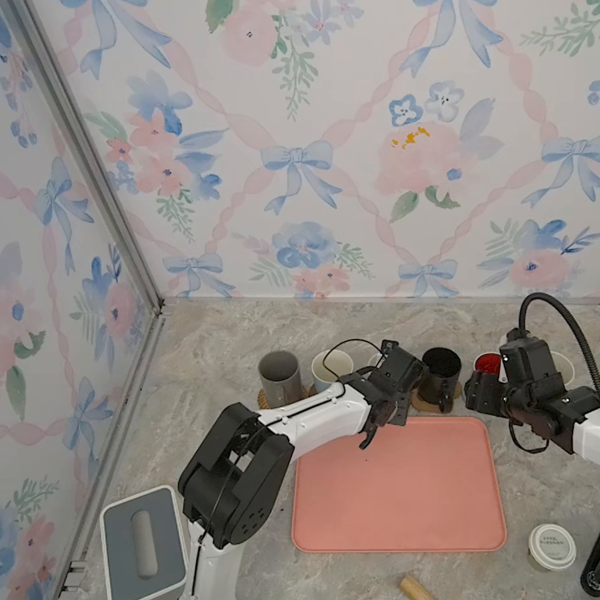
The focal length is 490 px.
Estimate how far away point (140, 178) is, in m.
1.002
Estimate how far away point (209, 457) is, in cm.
53.3
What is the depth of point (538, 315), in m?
1.206
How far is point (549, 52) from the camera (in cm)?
83.6
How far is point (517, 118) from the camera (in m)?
0.917
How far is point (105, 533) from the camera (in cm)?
81.0
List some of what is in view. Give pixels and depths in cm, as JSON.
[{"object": "white round lidded jar", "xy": [552, 547], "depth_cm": 79.2}]
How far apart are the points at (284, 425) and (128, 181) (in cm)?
74.4
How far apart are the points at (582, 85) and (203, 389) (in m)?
0.943
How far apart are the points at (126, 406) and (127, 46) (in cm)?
69.8
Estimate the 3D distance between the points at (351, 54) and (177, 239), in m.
0.554
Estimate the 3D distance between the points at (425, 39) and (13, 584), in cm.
110.4
